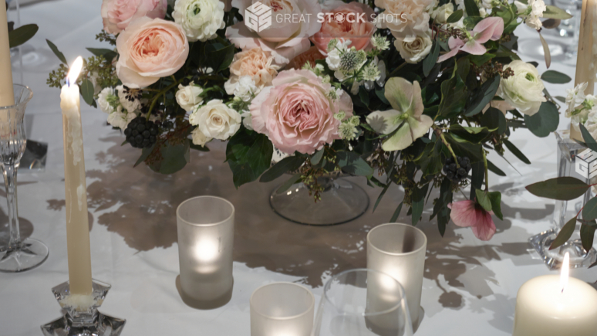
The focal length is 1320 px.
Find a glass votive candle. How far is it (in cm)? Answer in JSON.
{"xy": [205, 247], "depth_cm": 126.8}
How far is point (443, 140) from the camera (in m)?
1.268
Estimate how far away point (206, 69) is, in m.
1.320
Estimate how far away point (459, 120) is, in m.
1.304
